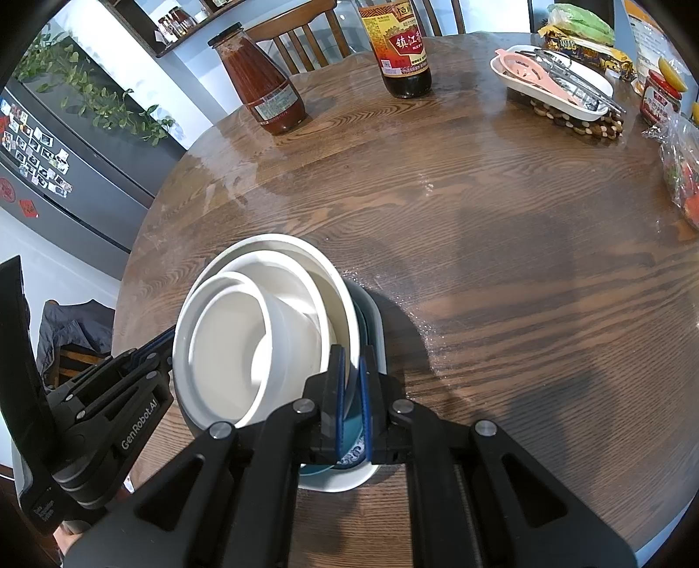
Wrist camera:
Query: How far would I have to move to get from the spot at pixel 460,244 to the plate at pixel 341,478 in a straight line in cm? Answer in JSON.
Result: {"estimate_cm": 18.2}
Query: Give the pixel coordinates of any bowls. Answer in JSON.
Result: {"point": [236, 349]}
